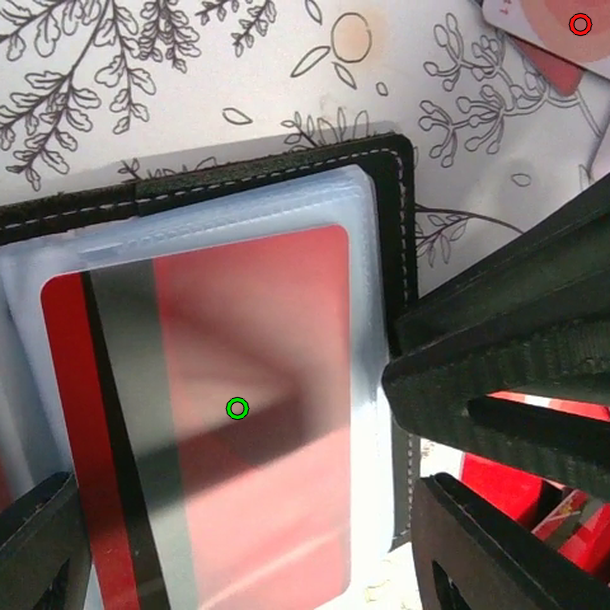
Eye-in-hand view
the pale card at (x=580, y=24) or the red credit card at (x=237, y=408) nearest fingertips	the red credit card
